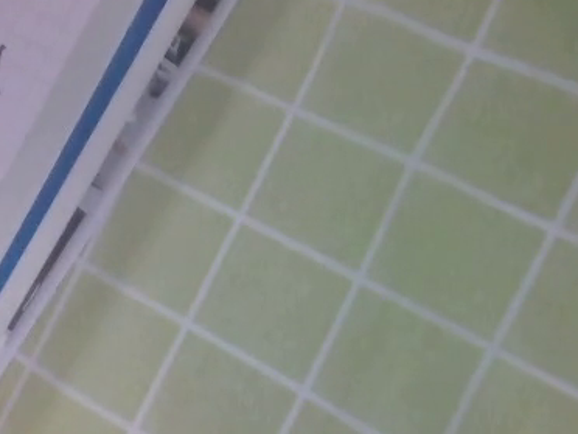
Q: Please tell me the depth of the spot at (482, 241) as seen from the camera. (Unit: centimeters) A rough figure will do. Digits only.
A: 29
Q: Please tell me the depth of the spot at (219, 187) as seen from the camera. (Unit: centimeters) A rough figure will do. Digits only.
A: 33
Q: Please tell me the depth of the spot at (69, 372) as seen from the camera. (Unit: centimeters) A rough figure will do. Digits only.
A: 34
